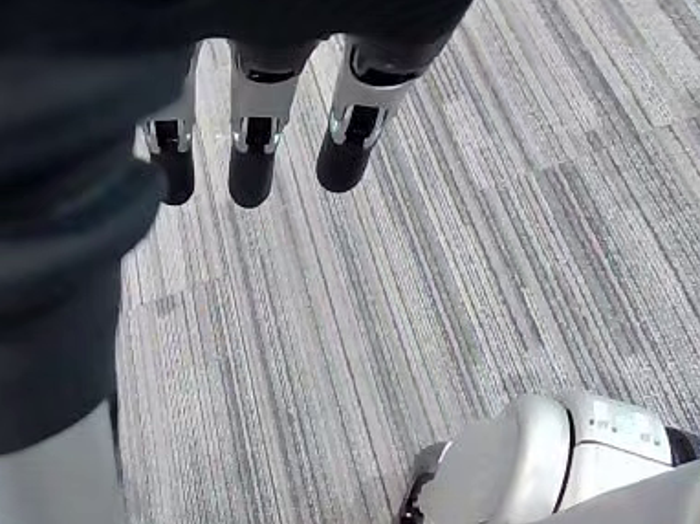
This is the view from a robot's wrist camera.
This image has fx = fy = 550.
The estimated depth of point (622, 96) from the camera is 72.2 cm.
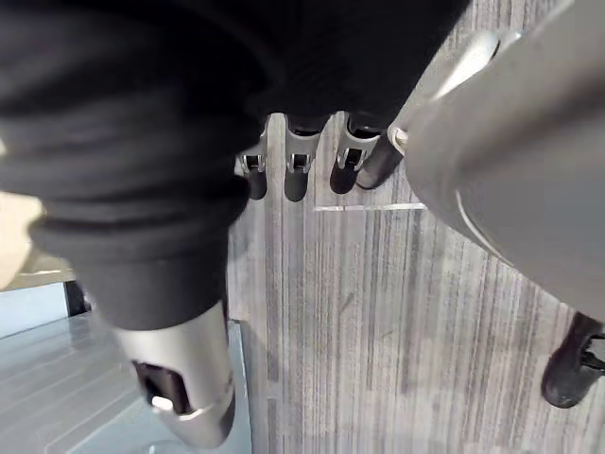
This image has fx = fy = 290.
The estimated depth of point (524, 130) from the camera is 11.1 cm.
